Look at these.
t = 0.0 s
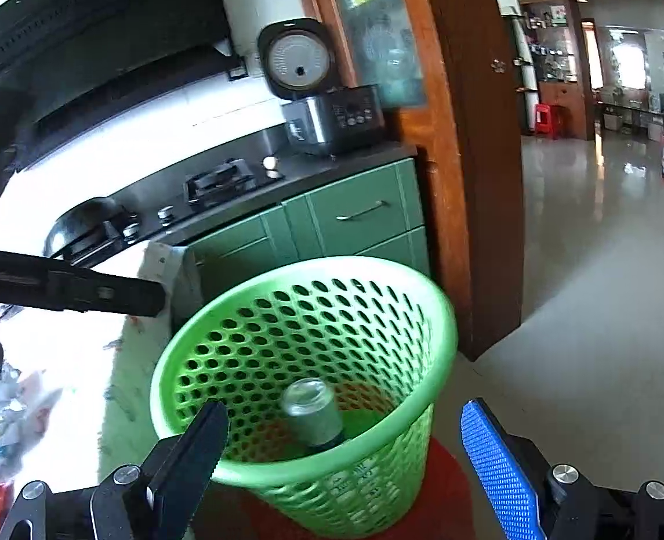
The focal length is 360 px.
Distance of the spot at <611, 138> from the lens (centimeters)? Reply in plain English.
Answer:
373.3 centimetres.
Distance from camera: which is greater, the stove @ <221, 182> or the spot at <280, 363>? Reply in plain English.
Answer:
The stove @ <221, 182> lies farther out.
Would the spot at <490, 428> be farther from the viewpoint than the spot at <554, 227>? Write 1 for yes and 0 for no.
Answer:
0
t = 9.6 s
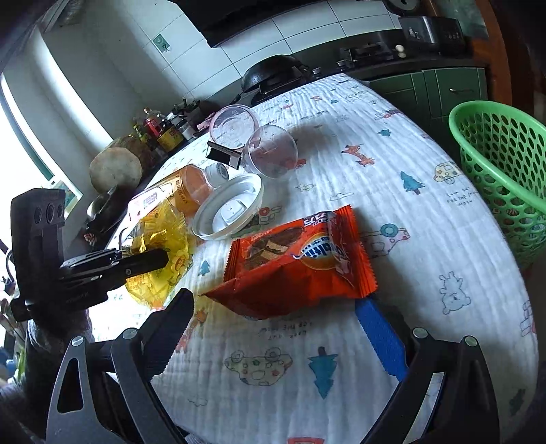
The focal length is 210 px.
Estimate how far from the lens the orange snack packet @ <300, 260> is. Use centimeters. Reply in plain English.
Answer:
Somewhere near 11.5 centimetres.
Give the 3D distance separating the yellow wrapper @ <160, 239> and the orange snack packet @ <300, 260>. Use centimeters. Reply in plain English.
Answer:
Best guess: 12.8 centimetres.
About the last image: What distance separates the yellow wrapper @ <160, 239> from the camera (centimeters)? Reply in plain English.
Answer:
Roughly 16.9 centimetres from the viewpoint.
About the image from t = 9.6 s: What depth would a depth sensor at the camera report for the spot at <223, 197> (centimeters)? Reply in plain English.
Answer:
I'd say 27.0 centimetres.
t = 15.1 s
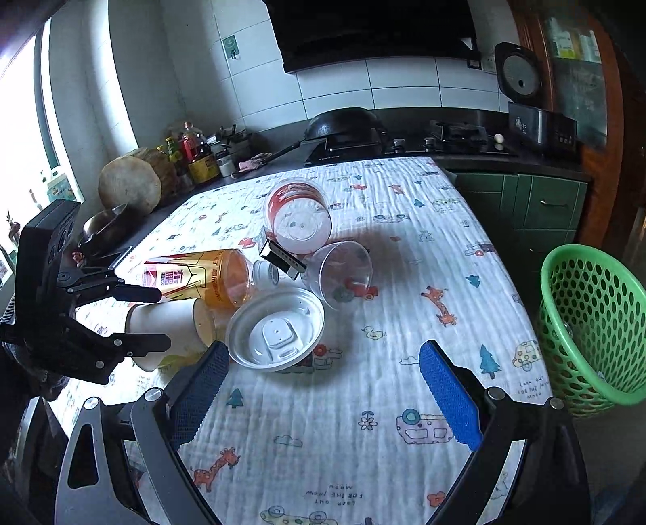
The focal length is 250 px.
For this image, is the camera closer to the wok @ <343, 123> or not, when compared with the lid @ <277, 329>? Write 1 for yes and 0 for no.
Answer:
0
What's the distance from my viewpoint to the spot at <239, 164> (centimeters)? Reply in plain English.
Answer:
The camera is 96.3 centimetres from the spot at <239, 164>.
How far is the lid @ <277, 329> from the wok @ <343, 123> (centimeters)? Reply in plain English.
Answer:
83.3 centimetres or so.
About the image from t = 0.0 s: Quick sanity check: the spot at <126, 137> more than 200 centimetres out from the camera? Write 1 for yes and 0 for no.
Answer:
0
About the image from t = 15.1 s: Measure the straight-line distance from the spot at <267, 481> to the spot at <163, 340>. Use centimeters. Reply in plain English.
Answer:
The distance is about 13.9 centimetres.
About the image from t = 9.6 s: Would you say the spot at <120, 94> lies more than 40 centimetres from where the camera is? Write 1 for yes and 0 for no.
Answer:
1
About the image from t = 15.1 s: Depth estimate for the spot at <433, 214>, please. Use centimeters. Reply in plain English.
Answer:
Close to 34.4 centimetres.
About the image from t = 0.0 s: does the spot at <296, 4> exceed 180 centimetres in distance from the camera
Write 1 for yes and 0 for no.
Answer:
0
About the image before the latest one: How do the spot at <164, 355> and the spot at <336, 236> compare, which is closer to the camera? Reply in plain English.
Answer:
The spot at <164, 355>, I think.
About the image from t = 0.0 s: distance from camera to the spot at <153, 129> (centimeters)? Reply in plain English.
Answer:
Around 111.3 centimetres.
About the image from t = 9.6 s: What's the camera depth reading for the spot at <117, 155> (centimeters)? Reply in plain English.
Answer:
Around 78.1 centimetres.
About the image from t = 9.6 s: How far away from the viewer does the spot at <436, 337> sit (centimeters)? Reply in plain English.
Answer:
About 7.8 centimetres.
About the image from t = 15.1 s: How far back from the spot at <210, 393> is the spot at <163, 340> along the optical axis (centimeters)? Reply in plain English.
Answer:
8.5 centimetres more distance.
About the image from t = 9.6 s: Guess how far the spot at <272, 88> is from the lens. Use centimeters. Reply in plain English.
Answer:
Estimated at 77.2 centimetres.
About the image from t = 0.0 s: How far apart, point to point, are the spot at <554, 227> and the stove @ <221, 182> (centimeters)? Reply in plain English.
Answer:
Around 192.7 centimetres, point to point.
